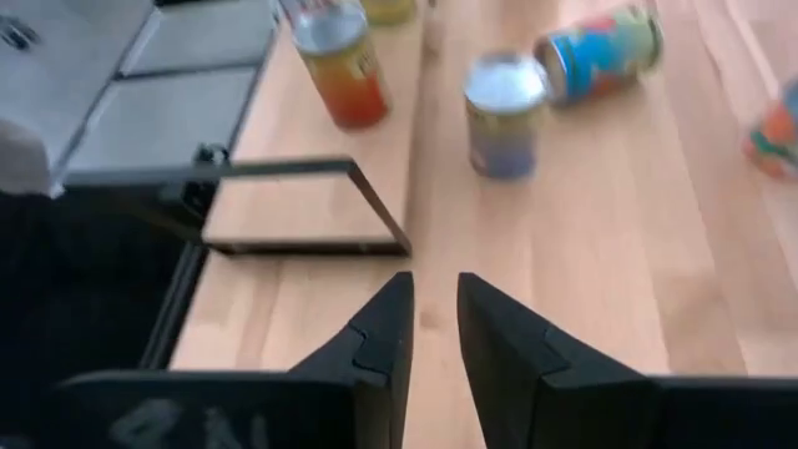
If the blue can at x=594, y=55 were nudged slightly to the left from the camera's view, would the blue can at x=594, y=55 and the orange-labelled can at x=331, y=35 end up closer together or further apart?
Closer together

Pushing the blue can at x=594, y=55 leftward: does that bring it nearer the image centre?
Yes

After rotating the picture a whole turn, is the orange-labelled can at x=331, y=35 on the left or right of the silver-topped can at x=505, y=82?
Left

